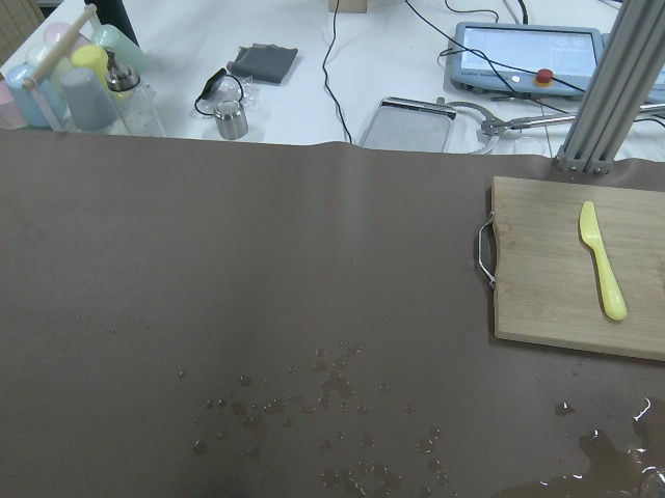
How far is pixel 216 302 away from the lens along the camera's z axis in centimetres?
58.4

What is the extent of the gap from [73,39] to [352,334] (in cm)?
74.0

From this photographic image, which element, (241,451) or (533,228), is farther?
(533,228)

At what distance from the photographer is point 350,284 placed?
23.21 inches

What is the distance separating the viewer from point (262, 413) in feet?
1.65

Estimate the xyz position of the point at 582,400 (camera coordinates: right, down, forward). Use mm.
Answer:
(254, 153, 492)

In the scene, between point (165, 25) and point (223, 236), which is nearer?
point (223, 236)

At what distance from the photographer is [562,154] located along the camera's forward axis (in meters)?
0.67

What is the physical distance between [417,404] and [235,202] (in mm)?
367

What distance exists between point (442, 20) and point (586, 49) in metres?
0.33

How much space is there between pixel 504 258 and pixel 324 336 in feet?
0.77

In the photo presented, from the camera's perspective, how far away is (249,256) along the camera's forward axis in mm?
622

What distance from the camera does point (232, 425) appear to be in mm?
495

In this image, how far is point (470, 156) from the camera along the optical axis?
71.1 centimetres

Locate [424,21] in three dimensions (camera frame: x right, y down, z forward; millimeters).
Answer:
(216, -546, 1141)

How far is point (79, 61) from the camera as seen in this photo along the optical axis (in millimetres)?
817

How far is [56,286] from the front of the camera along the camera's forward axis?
0.61 m

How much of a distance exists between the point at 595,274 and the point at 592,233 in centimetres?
5.8

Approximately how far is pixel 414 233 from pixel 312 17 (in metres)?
0.79

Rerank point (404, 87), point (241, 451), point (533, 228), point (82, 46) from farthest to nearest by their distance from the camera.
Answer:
point (404, 87) → point (82, 46) → point (533, 228) → point (241, 451)

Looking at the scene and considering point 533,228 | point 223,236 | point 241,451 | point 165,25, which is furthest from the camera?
point 165,25

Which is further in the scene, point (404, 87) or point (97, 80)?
point (404, 87)

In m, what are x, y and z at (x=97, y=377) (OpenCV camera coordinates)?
(-0.261, 0.139, 0.534)
